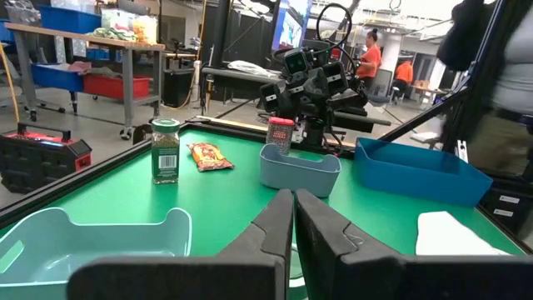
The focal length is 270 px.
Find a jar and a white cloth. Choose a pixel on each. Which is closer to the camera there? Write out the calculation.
Jar: pixel (165, 126), depth: about 44.8 cm
White cloth: pixel (446, 238), depth: about 40.5 cm
Comparison: 40.5 < 44.8
Closer: white cloth
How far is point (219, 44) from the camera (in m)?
1.14
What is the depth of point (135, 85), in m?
3.01
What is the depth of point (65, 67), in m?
3.00
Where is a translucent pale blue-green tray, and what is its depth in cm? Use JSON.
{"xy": [48, 245], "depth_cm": 27.3}
